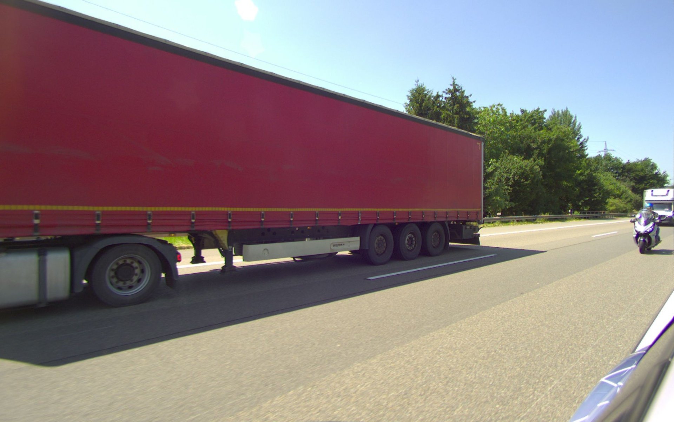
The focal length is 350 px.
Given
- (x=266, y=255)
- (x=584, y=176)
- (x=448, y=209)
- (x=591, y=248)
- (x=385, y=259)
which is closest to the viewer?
(x=266, y=255)

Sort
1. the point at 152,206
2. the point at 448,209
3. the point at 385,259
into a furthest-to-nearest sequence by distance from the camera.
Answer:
1. the point at 448,209
2. the point at 385,259
3. the point at 152,206

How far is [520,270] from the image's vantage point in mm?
8139

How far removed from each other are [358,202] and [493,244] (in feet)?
26.9

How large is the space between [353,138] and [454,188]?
15.5ft

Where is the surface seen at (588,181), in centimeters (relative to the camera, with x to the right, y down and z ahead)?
(4324, -412, 5879)

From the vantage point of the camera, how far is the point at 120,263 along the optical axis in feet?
19.0

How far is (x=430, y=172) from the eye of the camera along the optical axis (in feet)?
34.1

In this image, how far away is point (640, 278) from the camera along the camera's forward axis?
7.40m

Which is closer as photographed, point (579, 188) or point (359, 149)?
point (359, 149)

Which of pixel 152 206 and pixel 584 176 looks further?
pixel 584 176

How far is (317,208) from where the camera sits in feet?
24.6

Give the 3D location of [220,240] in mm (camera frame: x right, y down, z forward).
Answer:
(-2565, 738, 8005)

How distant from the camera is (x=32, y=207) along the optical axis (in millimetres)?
4433

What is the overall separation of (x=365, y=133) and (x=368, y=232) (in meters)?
2.43

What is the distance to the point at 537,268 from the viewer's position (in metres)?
8.42

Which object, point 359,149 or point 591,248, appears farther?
point 591,248

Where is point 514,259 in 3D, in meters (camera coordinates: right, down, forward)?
(5.23, 1.44, 10.04)

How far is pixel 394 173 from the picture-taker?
9.24 meters

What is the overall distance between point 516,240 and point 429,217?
7.60m

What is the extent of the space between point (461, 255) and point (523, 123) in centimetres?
4847

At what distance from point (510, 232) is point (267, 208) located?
18.4 metres

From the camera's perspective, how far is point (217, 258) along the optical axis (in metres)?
8.13
